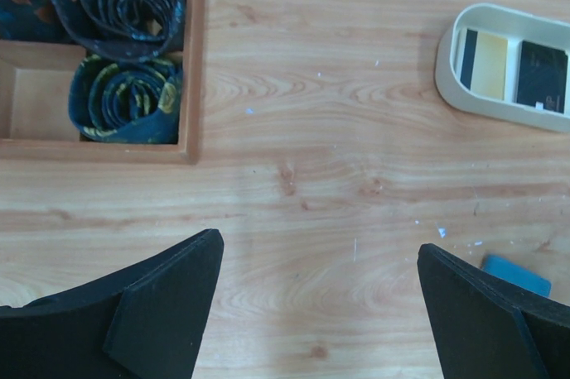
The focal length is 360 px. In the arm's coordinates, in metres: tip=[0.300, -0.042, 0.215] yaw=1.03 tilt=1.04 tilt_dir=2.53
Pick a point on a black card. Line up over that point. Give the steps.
Black card: at (544, 59)
Going straight down, the gripper lands at: (292, 254)
Offset right in the image ~ 0.275 m
Offset up in the image ~ 0.220 m
Image right, in the arm's axes = (cos(yaw), sin(yaw)) = (cos(1.03), sin(1.03)) = (0.515, 0.857)
Image up, in the arm's axes = (-sin(yaw), cos(yaw)) = (-0.857, 0.515)
Move = offset right * image right + offset up * image up = 0.275 * (0.515, 0.857) + 0.220 * (-0.857, 0.515) = (-0.047, 0.349) m
Target = tip + move = (0.300, -0.042) + (-0.047, 0.349) = (0.253, 0.307) m
Distance to move = sqrt((-0.047)**2 + 0.349**2) = 0.352 m
Lined up before moving (within 0.02 m)? 0.352 >= 0.02, so no
